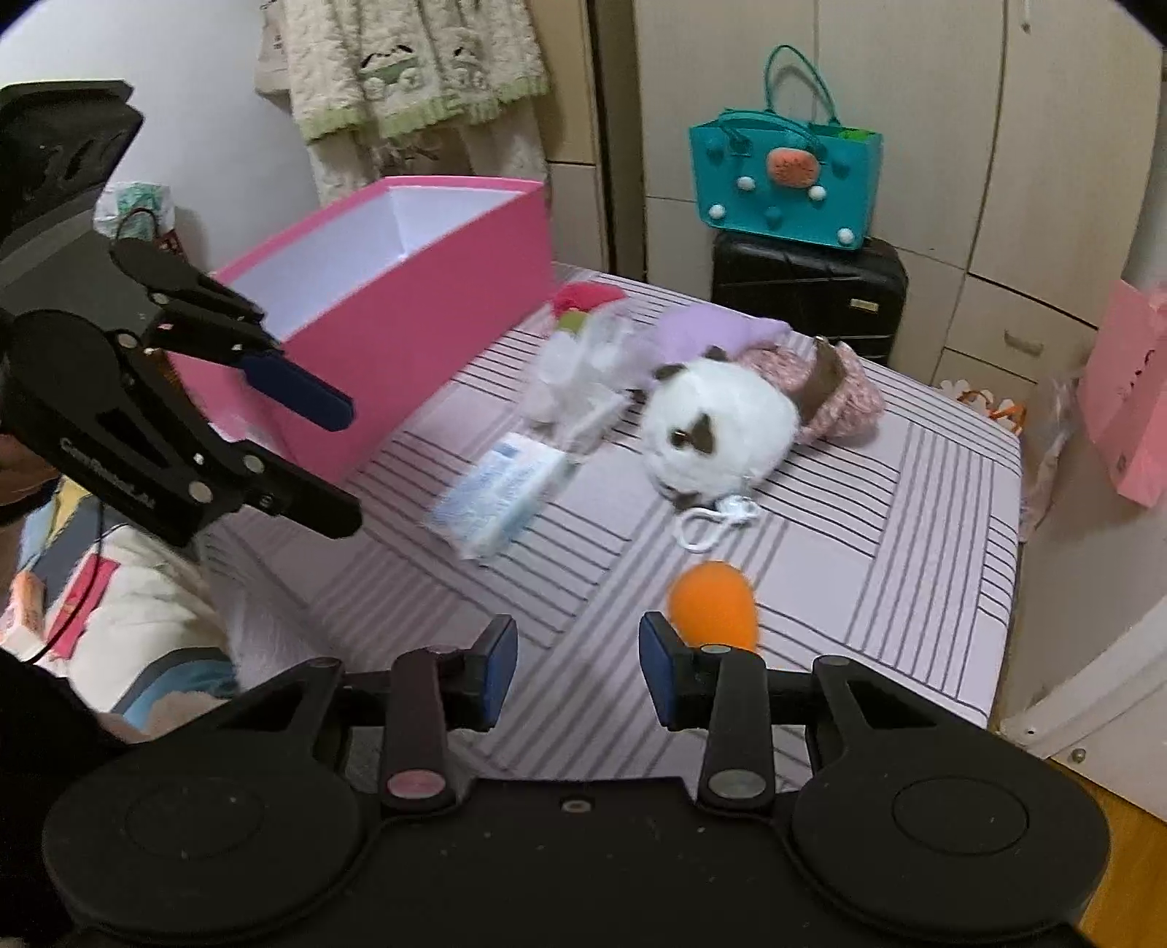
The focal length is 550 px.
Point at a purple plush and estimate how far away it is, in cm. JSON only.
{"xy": [683, 334], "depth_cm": 35.1}
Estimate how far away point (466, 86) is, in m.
0.858
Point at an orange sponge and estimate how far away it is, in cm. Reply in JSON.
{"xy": [711, 597], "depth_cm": 22.6}
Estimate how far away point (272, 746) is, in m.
0.059
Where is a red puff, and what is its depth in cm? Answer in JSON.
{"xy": [585, 294], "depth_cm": 39.1}
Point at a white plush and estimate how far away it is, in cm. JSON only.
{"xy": [751, 416], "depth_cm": 26.0}
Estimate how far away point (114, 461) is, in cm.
10.1
